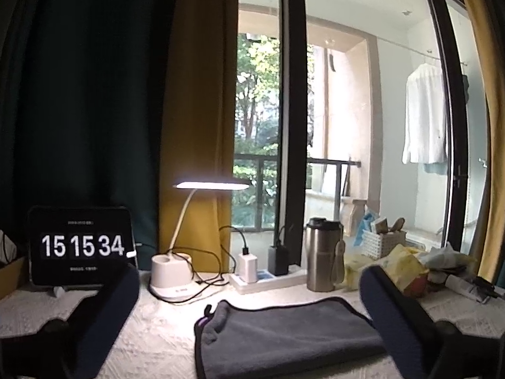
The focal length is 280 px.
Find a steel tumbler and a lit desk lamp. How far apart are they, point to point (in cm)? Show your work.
Steel tumbler: pixel (323, 254), depth ~ 58.6 cm
Lit desk lamp: pixel (176, 275), depth ~ 57.5 cm
Gap across the image ~ 32.2 cm
Depth gap = 58.6 - 57.5 = 1.1 cm
Distance = sqrt(gap across the image**2 + depth gap**2) = sqrt(32.2**2 + 1.1**2) = 32.2 cm
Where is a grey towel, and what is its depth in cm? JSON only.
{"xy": [286, 337], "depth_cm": 39.0}
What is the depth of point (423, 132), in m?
1.740
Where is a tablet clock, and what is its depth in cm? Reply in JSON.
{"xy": [81, 246], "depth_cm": 52.1}
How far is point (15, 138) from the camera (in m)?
0.508
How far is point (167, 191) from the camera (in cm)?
61.0
